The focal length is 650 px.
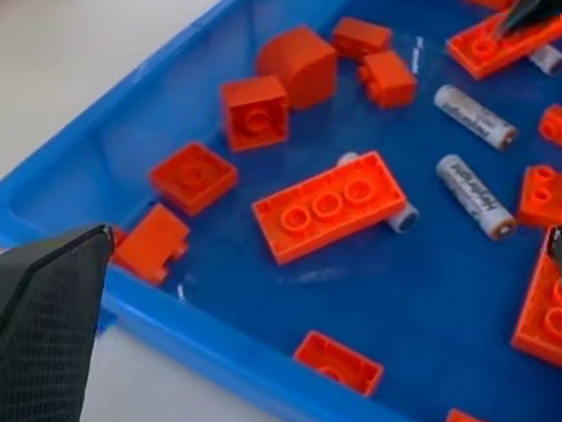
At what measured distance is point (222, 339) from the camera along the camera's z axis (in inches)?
7.40

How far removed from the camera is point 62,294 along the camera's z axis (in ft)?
0.26

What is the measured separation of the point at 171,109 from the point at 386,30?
0.14 meters

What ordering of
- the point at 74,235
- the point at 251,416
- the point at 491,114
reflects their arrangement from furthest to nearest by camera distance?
the point at 491,114
the point at 251,416
the point at 74,235

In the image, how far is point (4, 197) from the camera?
22.3 cm

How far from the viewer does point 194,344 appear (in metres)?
0.19

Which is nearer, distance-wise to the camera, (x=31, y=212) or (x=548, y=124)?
(x=31, y=212)

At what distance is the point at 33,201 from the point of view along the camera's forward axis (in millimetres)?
232

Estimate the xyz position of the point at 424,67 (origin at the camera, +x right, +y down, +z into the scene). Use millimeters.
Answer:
(80, -81, 363)

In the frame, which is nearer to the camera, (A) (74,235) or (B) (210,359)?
(A) (74,235)

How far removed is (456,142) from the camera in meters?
0.32

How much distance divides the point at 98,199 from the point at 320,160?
10.7 centimetres

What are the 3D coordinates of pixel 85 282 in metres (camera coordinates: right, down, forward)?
(-0.027, 0.010, 0.089)

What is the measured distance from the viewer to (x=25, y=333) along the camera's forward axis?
2.73 inches

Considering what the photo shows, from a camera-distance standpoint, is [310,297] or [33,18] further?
[33,18]

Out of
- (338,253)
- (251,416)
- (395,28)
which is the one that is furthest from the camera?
(395,28)

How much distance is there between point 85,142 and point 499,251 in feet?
0.58

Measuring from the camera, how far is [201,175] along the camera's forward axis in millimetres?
289

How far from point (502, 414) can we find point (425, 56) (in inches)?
8.44

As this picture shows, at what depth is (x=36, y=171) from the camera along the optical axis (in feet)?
0.76

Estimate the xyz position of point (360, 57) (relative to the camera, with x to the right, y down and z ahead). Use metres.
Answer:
(0.044, -0.085, 0.359)

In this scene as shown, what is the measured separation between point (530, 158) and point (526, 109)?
0.04 m
